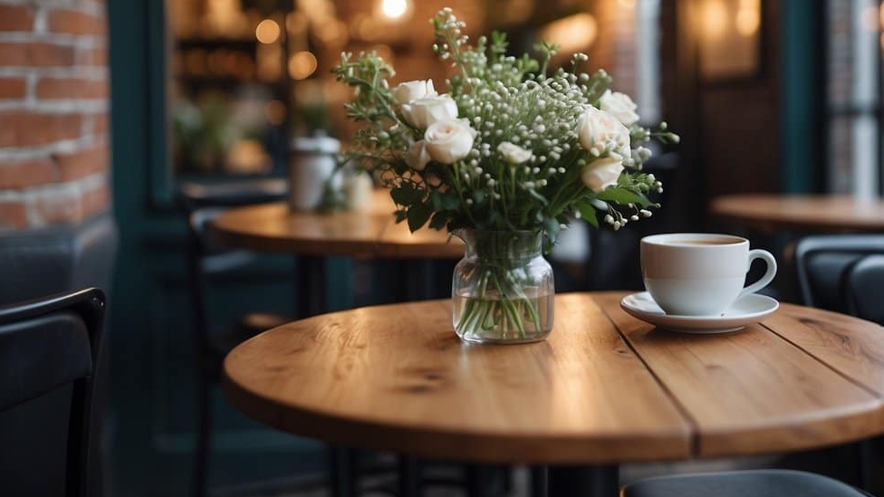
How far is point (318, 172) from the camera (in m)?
2.59
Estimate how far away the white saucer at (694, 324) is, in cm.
129.5
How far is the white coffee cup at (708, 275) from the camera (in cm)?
127.7
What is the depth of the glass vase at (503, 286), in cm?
126.7
